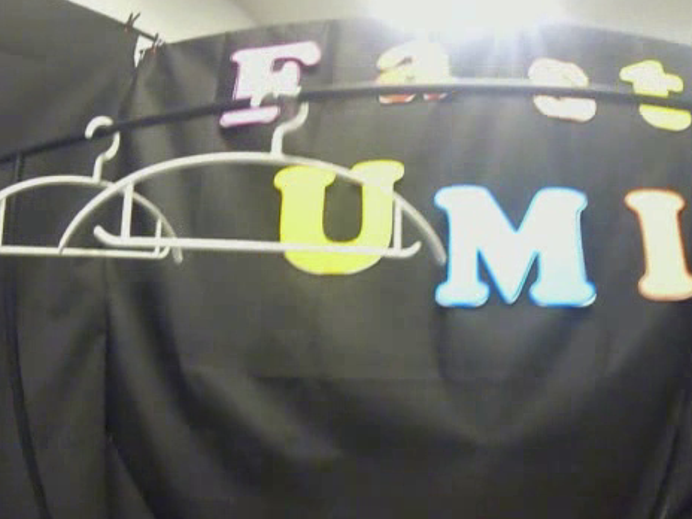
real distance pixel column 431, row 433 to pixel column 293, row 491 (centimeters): 32.9
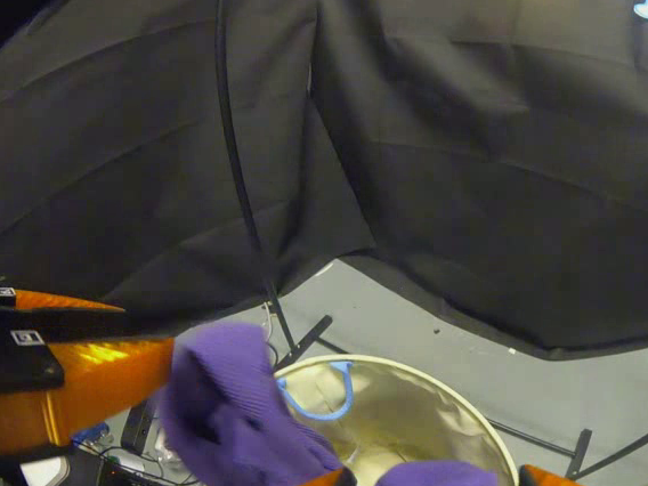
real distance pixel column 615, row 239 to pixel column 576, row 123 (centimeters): 33.0
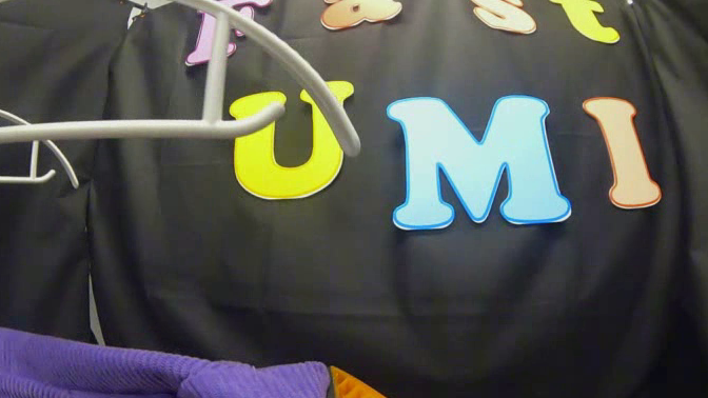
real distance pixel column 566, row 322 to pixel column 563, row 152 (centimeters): 36.7
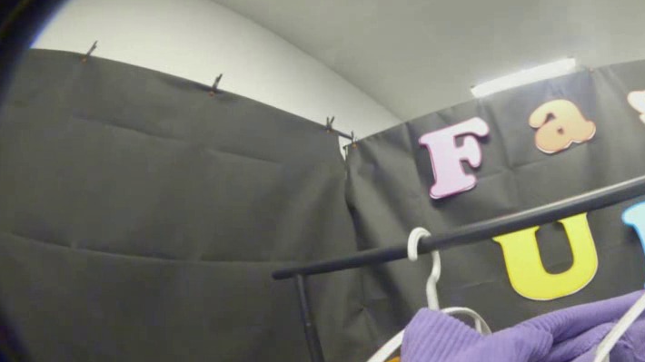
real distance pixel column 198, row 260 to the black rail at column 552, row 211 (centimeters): 81.9
